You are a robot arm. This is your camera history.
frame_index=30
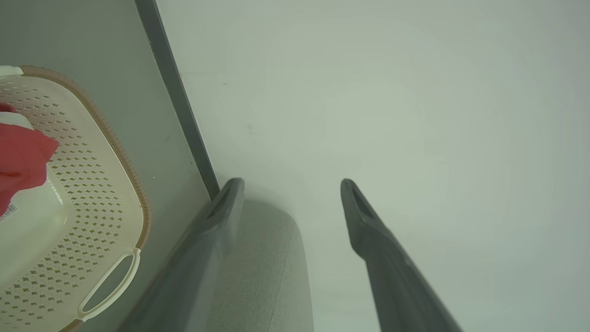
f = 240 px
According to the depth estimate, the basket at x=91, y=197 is 14.5 inches from the camera.
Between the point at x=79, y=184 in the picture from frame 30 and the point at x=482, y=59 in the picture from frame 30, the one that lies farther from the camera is the point at x=482, y=59 in the picture from frame 30.
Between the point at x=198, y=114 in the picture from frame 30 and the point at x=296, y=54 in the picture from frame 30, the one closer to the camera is the point at x=296, y=54 in the picture from frame 30.
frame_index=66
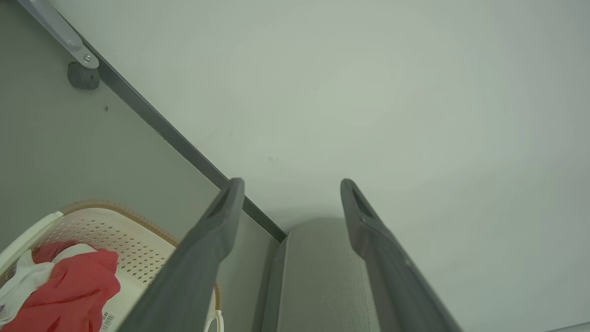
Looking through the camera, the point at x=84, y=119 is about 20.4 inches away.
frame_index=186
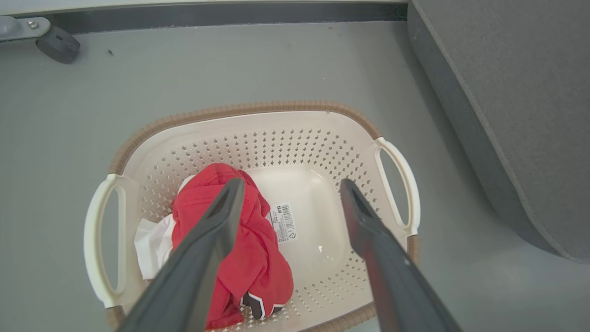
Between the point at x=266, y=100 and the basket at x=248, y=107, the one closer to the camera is the basket at x=248, y=107.
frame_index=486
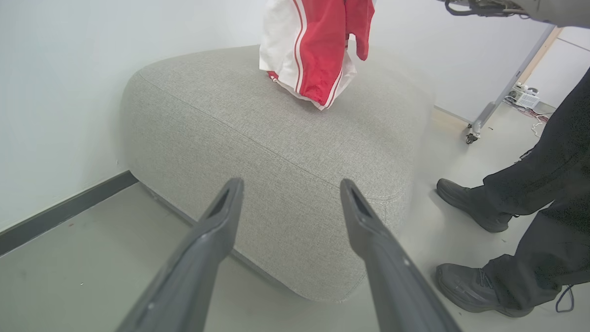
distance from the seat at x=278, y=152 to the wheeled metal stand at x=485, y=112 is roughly 68.5 inches
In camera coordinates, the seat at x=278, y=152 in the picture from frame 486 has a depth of 13.7 inches.
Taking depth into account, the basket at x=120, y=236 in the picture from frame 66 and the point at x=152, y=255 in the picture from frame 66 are 2.4 inches apart.
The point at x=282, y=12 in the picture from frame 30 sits 19.6 inches from the camera.
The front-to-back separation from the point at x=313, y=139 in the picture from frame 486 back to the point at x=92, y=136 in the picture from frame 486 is 4.4 inches.
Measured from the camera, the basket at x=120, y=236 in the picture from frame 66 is 13.5 inches away.
